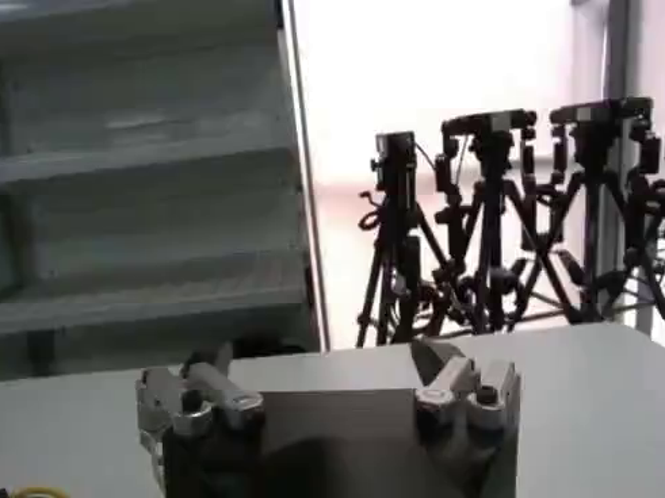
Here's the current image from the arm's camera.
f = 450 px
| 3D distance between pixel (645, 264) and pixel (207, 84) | 1.289 m |
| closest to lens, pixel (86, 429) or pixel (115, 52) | pixel (86, 429) |
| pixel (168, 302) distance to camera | 1.060 m |
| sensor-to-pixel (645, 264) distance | 1.142 m |
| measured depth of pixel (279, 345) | 1.189 m |
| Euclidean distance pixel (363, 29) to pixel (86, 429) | 1.387 m |
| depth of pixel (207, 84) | 1.342 m |
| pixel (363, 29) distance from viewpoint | 1.454 m |
